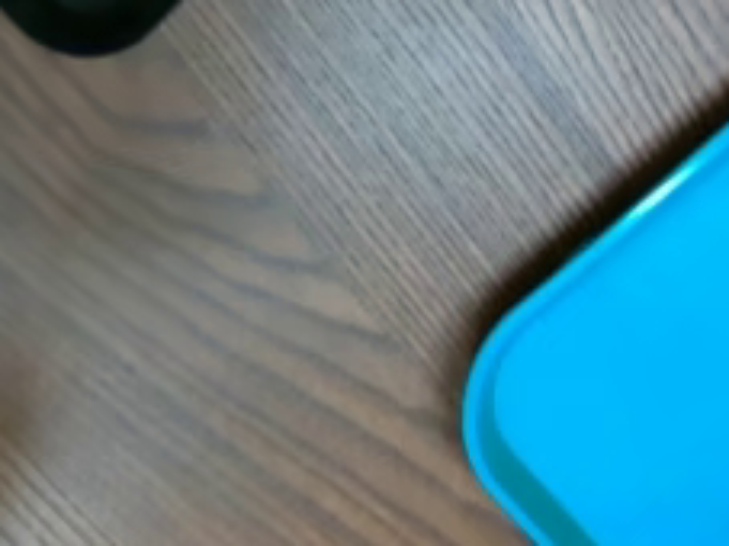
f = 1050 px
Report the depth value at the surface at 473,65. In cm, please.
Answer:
33.8 centimeters
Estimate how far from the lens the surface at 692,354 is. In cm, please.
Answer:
37.8 centimeters
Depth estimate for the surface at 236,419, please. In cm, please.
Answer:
35.9 centimeters
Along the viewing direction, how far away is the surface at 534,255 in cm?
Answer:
36.0 centimeters
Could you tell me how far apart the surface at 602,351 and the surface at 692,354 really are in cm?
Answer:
3.2 centimeters
